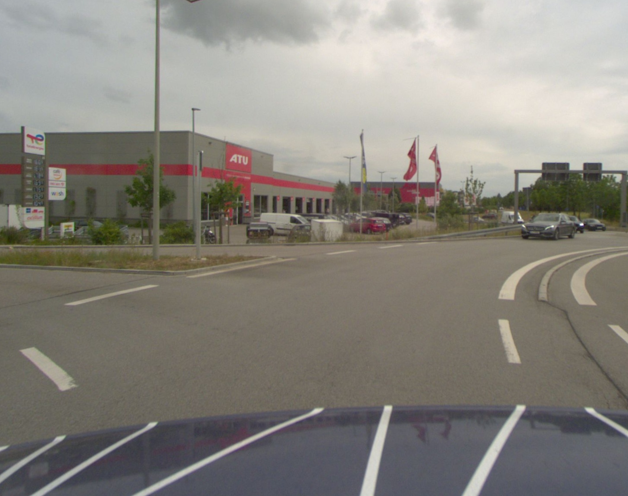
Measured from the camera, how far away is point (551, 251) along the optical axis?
14.6 meters

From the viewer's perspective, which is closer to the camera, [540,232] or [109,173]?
[540,232]

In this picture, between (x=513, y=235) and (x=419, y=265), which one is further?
(x=513, y=235)

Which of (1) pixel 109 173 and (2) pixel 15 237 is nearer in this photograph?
(2) pixel 15 237

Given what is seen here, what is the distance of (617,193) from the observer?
58.7 m

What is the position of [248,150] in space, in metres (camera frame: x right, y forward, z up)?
(-7.14, 47.55, 11.56)

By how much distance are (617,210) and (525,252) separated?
63.7 metres

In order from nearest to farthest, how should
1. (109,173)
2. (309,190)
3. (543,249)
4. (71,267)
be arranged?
(71,267) < (543,249) < (109,173) < (309,190)

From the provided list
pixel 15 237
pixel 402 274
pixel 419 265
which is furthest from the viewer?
pixel 15 237

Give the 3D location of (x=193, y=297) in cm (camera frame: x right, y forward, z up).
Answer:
(-211, 795, -89)

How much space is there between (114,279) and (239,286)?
354cm

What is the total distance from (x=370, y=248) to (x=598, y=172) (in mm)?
36825

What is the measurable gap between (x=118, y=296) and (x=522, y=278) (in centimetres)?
853

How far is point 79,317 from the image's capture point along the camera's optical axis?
7.00 metres

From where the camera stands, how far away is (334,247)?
17.3 meters

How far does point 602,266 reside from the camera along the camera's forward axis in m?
10.1

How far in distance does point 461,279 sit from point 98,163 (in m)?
41.0

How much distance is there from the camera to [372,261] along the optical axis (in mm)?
12033

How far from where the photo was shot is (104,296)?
28.1 feet

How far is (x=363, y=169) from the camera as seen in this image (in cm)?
2551

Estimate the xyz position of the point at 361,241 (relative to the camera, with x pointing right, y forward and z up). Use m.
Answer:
(2.68, 20.83, 0.33)

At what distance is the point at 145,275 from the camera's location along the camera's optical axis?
1064 centimetres

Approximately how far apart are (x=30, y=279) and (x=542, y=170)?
4420 centimetres
